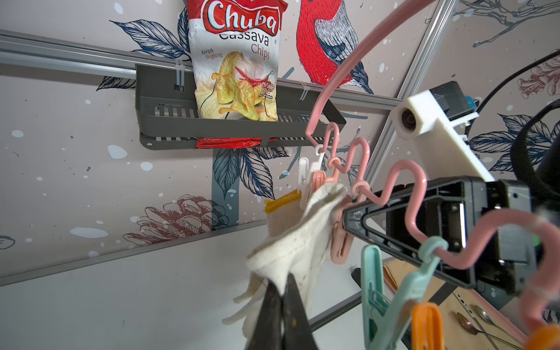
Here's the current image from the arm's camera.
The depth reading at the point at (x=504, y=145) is 522 millimeters.
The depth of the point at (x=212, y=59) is 321 millimeters.
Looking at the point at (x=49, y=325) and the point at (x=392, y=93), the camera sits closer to the point at (x=49, y=325).
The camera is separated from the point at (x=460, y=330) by 491 millimeters.
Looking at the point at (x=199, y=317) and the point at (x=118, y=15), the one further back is the point at (x=199, y=317).
